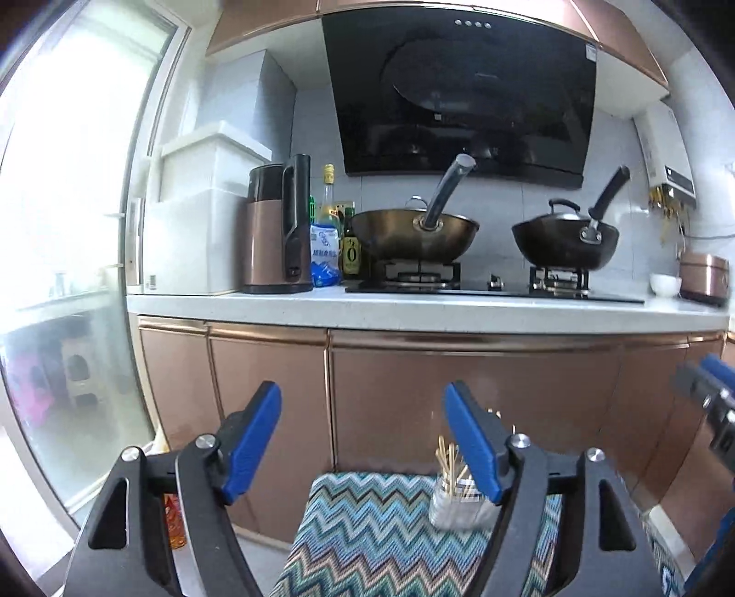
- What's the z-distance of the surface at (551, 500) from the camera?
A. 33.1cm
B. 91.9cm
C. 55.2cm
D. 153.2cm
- A.
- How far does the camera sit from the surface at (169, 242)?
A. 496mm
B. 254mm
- A.
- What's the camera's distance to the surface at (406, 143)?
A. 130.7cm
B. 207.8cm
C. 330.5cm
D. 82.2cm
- D.
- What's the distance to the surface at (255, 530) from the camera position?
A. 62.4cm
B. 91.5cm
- A.
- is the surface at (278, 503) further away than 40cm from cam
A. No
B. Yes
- B.
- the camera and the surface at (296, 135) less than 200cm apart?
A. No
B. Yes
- B.
